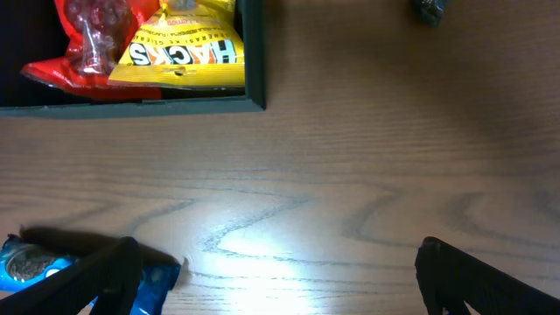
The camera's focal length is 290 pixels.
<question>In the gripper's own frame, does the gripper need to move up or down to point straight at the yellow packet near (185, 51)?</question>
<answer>Move up.</answer>
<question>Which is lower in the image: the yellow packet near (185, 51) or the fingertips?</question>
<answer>In the image, the fingertips appear lower than the yellow packet near (185, 51).</answer>
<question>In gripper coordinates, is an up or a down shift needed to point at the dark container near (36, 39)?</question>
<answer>Shift up.</answer>
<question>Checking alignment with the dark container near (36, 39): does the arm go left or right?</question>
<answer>Going by the photo, left.</answer>
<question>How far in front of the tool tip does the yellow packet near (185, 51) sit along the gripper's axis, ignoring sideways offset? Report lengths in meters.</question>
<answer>0.165 m more.</answer>
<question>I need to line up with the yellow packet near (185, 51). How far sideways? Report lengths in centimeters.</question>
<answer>About 7.3 cm left, I think.</answer>
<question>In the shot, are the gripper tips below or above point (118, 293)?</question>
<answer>The gripper tips appear above point (118, 293) in the shot.</answer>
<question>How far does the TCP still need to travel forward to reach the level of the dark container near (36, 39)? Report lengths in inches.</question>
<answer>7.6 in or so.</answer>
